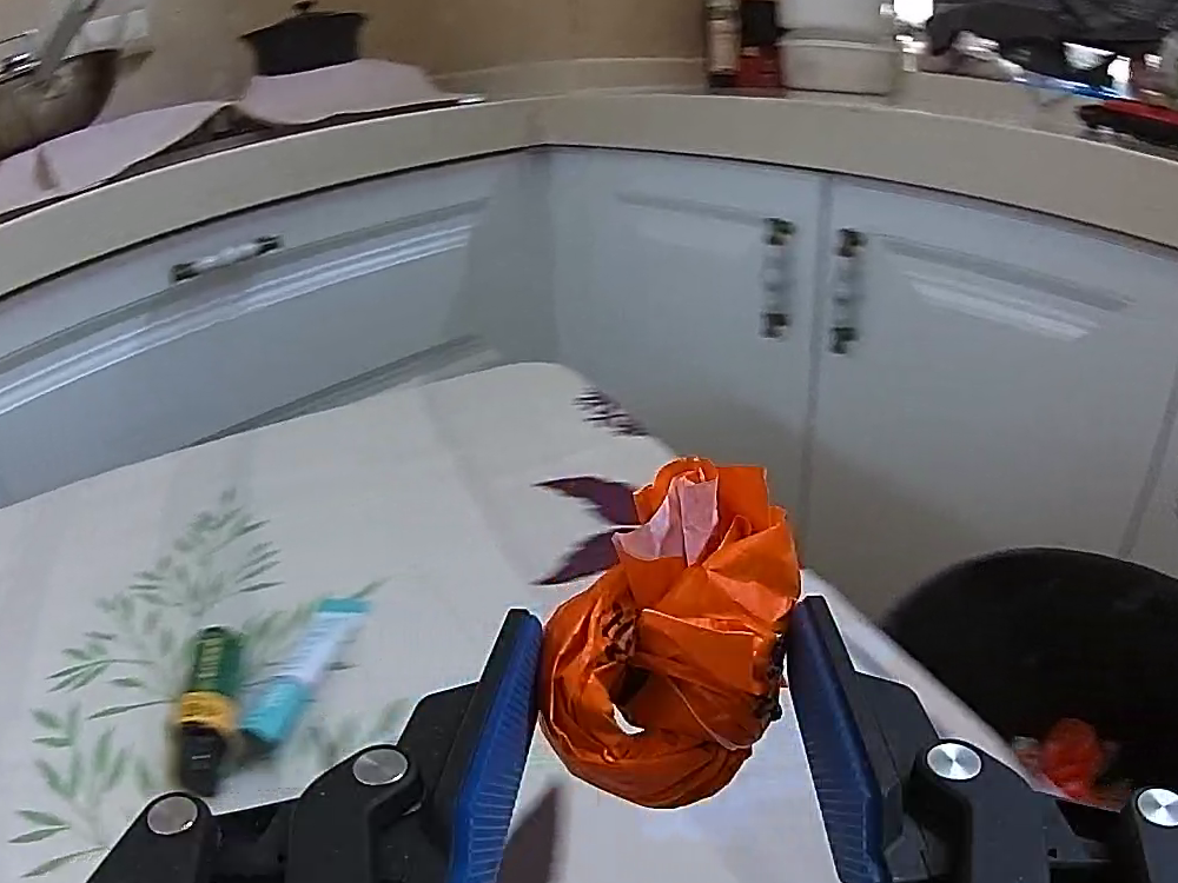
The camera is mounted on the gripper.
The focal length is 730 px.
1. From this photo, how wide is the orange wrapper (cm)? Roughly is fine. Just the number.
4
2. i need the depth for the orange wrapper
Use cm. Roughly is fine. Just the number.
10
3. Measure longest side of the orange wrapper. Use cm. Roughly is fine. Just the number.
6
